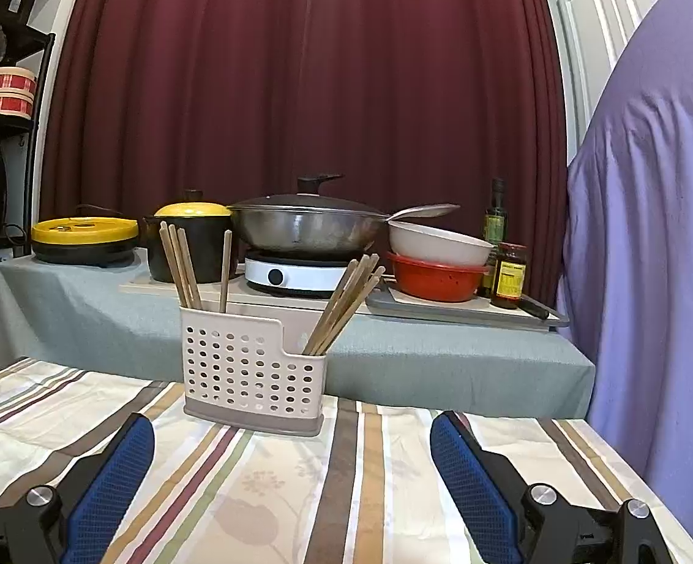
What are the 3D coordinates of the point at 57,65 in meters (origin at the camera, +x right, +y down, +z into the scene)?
(-1.020, -0.855, 0.925)

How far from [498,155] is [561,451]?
0.885 m

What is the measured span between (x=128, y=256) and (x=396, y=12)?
3.606ft

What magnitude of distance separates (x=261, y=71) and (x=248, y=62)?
52mm

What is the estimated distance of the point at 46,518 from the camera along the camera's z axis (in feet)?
0.161

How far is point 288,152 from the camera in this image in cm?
108.2

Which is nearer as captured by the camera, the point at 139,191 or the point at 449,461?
the point at 449,461

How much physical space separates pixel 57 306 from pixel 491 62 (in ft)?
4.430

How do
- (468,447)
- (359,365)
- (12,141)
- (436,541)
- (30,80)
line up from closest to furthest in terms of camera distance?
(468,447), (436,541), (359,365), (30,80), (12,141)

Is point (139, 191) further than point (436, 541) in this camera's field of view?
Yes

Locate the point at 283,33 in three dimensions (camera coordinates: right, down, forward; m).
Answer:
(-0.168, -0.803, 1.011)

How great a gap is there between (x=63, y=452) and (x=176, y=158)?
41.08 inches

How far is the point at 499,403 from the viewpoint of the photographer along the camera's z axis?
0.584 m

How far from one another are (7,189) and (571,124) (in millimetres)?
1737

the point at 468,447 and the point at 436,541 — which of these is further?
the point at 436,541

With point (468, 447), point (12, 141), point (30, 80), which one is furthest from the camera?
point (12, 141)

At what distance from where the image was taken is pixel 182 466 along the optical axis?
0.334 meters

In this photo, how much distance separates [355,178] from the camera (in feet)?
3.533

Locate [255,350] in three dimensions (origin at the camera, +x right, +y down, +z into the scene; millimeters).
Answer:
(-105, 80, 424)

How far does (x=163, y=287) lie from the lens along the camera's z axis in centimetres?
70.6

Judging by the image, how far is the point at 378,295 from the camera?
719 millimetres

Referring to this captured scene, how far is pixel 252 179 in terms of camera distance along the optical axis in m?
1.123

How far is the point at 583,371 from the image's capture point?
57.0 cm
